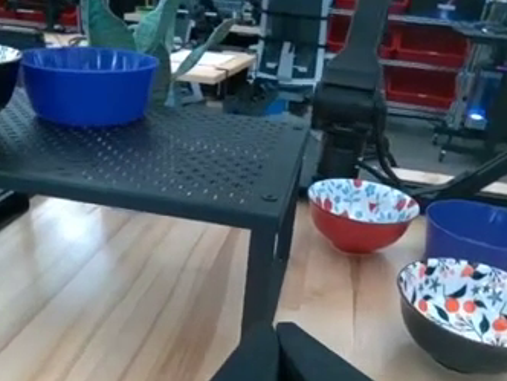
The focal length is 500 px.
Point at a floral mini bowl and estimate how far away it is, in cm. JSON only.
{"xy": [484, 320], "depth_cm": 41.3}
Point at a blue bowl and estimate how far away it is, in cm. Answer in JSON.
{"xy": [87, 83], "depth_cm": 37.2}
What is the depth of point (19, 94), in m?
0.473
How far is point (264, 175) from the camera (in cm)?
33.5
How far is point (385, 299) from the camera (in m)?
0.464
